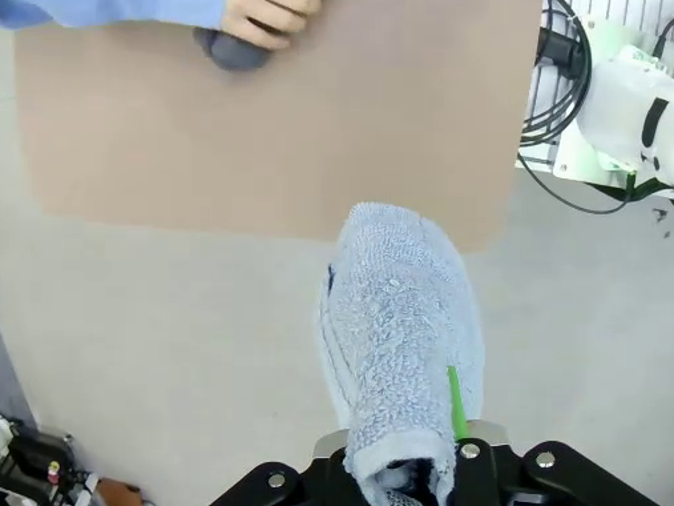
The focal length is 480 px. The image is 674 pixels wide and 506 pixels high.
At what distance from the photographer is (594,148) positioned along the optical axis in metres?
0.600

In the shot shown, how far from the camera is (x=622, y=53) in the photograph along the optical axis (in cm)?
53.9

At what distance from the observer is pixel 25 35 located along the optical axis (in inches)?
17.67

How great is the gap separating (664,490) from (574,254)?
1988mm

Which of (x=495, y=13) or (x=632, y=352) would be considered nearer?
(x=495, y=13)

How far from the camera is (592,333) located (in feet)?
5.495

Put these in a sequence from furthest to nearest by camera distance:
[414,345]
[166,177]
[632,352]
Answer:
1. [632,352]
2. [166,177]
3. [414,345]

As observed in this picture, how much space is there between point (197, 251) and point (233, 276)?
5.82 inches

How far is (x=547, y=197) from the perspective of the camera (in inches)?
56.95

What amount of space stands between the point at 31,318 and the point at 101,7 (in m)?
1.852

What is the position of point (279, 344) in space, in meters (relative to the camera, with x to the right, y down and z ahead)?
(-0.208, 0.328, 1.712)

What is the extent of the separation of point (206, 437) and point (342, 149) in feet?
5.994

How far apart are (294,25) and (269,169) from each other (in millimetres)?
181

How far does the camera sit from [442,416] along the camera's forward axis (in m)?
0.108

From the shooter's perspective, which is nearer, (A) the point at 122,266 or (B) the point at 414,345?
(B) the point at 414,345

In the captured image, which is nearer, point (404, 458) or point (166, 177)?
point (404, 458)

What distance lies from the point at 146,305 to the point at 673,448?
8.847 feet

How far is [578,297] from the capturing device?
160.3 cm

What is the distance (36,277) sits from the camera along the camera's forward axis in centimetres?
163.7

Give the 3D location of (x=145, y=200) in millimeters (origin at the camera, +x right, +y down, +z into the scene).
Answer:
(-229, -63, 544)

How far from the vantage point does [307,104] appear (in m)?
0.489

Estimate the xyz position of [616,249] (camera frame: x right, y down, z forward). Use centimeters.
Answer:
(98.9, -1.7, 151.3)

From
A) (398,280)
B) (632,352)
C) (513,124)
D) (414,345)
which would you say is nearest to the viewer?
(414,345)
